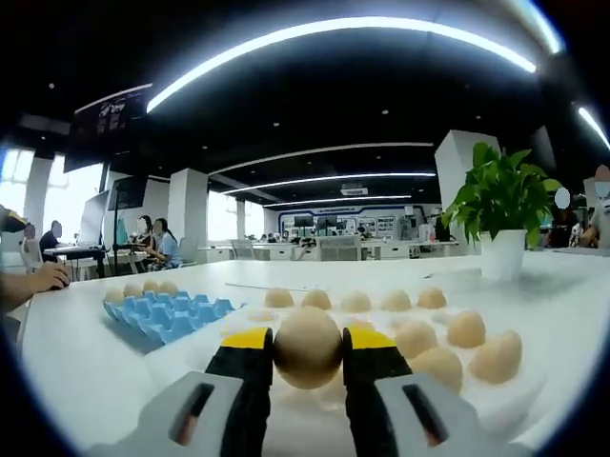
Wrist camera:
How far does the spot at [218, 103] lie from the point of view of this shot?
A) 4.54 m B) 0.99 m C) 2.12 m D) 9.72 m
=> C
I'm wondering how far the spot at [325, 229] is from the spot at [214, 89].
A) 4.19 m B) 9.14 m
=> A
What's the depth to the spot at [425, 233]?
A) 1.48 m B) 2.95 m
=> B
